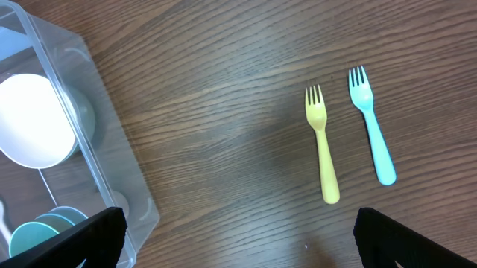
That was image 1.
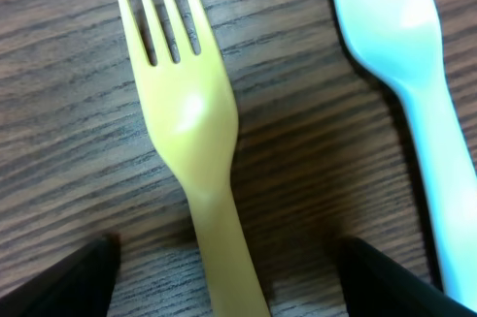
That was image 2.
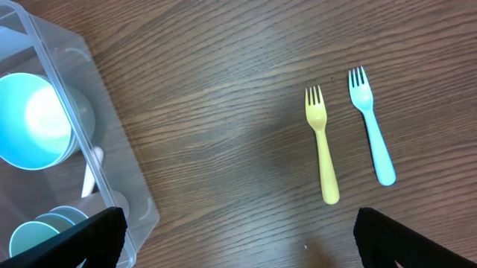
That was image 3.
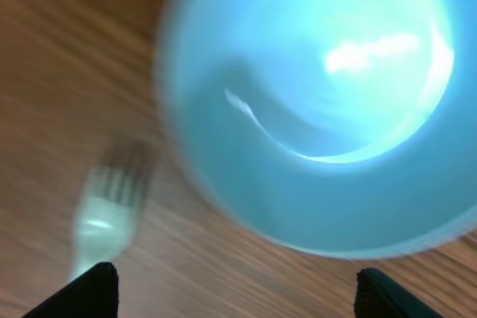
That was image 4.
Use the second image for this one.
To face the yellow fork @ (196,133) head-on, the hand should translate 0.7 cm left and 3.8 cm up.
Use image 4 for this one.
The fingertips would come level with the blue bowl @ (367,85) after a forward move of 8.3 cm.
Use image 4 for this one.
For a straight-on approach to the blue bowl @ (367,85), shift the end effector 5.4 cm right and 2.5 cm up.
